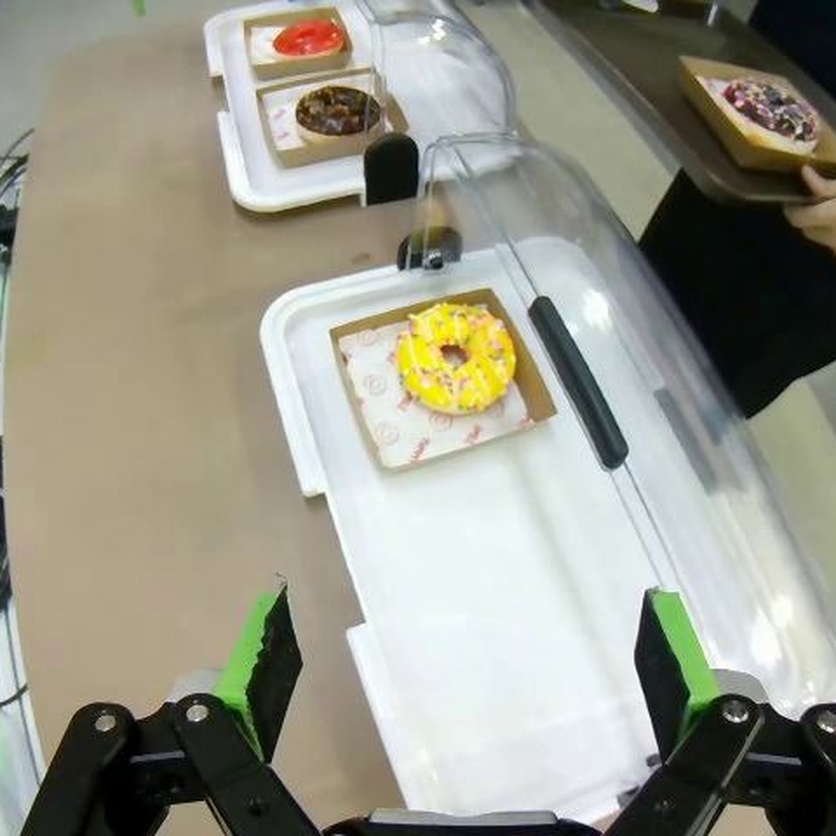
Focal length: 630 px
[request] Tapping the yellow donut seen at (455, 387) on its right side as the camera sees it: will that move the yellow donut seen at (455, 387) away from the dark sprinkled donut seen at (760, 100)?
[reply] Yes.
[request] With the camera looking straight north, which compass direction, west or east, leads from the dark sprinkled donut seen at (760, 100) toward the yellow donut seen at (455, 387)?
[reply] West.
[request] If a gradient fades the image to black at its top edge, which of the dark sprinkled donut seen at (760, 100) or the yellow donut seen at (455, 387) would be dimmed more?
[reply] The dark sprinkled donut.
